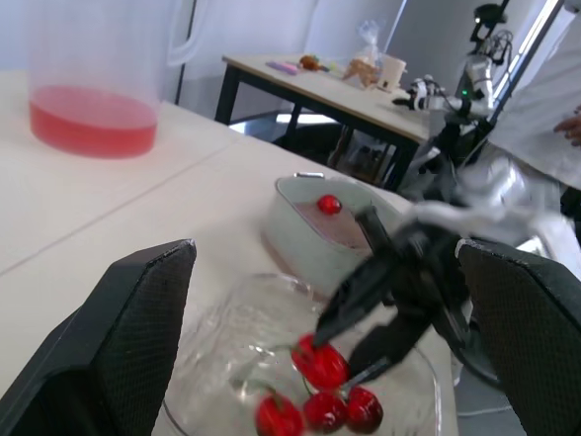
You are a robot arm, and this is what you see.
Input: Depth reading at the surface at <102, 204>? (in centimetres)
Output: 43.1 cm.
Input: Estimate depth: the surface at <93, 295>. (in centimetres)
Output: 6.7 cm.
Input: Let me check the distance from the surface at <102, 204> to the surface at <258, 355>. (in centimetres)
Output: 25.2 cm.
Input: Distance of the surface at <139, 426> from the lens? (in centimetres)
Output: 6.7 cm.
